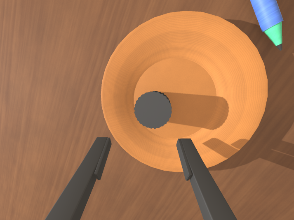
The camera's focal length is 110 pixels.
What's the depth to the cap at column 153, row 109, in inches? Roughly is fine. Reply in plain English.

The cap at column 153, row 109 sits 4 in from the camera.

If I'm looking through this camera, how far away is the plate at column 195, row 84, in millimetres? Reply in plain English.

The plate at column 195, row 84 lies at roughly 124 mm from the camera.

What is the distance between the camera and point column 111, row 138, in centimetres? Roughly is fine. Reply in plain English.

Point column 111, row 138 lies at roughly 16 cm from the camera.

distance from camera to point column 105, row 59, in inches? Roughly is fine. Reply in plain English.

The estimated depth of point column 105, row 59 from the camera is 6 in.

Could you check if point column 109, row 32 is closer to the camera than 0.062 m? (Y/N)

N

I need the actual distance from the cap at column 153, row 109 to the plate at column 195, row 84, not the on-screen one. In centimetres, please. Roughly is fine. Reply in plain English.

The vector from the cap at column 153, row 109 to the plate at column 195, row 84 has a length of 6 cm.

